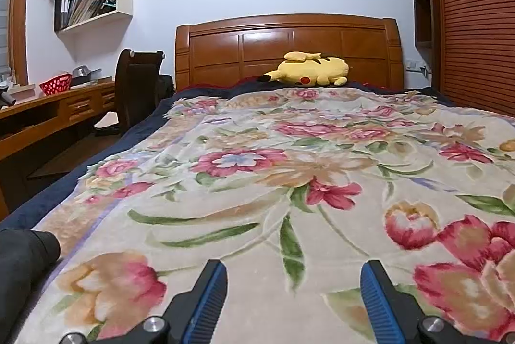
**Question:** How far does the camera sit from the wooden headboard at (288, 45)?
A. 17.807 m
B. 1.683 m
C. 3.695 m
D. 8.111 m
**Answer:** B.

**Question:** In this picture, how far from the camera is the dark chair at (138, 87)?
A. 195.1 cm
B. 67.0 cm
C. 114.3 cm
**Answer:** C.

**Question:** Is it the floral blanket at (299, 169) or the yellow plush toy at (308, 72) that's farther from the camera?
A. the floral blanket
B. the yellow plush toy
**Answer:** B.

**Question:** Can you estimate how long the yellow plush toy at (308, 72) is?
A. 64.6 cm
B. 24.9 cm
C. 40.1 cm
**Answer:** C.

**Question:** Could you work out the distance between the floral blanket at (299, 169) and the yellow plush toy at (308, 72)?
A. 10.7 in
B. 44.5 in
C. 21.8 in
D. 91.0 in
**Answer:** B.

